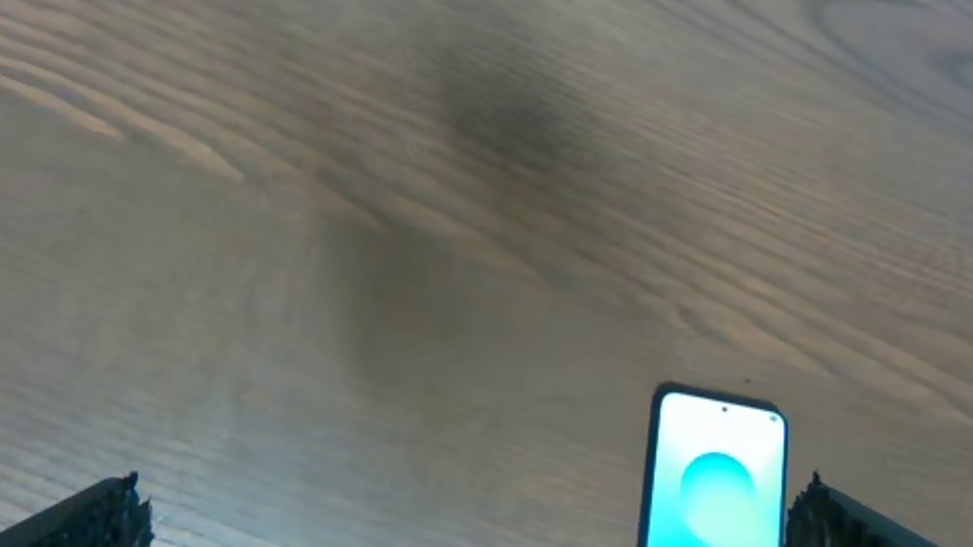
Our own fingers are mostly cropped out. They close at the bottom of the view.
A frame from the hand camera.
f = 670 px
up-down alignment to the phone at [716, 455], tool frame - Down by 6.2 inches
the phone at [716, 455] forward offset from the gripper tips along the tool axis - 7.8 inches
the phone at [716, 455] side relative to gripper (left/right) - Right
